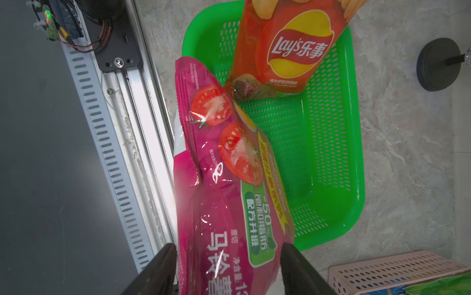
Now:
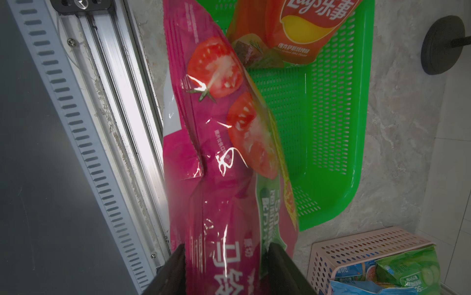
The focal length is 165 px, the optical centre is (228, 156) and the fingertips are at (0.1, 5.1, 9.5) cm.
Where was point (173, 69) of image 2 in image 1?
[181, 108]
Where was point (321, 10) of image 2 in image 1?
[301, 52]
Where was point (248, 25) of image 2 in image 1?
[243, 68]
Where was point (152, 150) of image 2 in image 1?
[167, 172]
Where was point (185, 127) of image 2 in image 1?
[188, 148]
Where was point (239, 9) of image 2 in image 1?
[236, 57]
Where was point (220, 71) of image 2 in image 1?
[214, 107]
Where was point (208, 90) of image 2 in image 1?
[205, 121]
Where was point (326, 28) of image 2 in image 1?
[308, 65]
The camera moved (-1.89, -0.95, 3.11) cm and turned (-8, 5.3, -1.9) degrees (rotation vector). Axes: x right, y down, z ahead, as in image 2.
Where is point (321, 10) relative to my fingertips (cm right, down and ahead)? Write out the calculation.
In image 1: (301, 52)
Lens distortion: small
With the camera's turn undone = (301, 52) rotated by (8, -5.3, 1.9) degrees = (294, 24)
Parallax in x = 294 − 321 = -27 px
Pixels from centre = 294 − 228 = 66 px
Depth = (focal length × move right − pixels from centre × move ahead) / parallax = (165 × (-1.89) − 66 × 3.11) / (-27) = (-311.85 − 205.26) / (-27) = -517.11 / (-27) = 19.2 cm
Right of the camera ≈ 10.9 cm
Down from the camera ≈ -15.9 cm
Offset = (right, down, depth) − fingertips = (10.9, -15.9, 19.2) − (0.1, 5.1, 9.5) = (10.8, -21.0, 9.7) cm
Would closing now pinch that exact spot? no
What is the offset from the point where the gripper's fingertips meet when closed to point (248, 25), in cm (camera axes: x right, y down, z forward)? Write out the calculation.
In image 1: (243, 68)
Lens distortion: small
With the camera's turn undone = (243, 68) rotated by (8, -5.3, 1.9) degrees = (232, 37)
Parallax in x = 232 − 248 = -16 px
Pixels from centre = 232 − 228 = 4 px
Depth = (focal length × move right − pixels from centre × move ahead) / parallax = (165 × (-1.89) − 4 × 3.11) / (-16) = (-311.85 − 12.44) / (-16) = -324.29 / (-16) = 20.3 cm
Right of the camera ≈ 2.4 cm
Down from the camera ≈ -15.1 cm
Offset = (right, down, depth) − fingertips = (2.4, -15.1, 20.3) − (0.1, 5.1, 9.5) = (2.3, -20.2, 10.8) cm
Would closing now pinch that exact spot? no
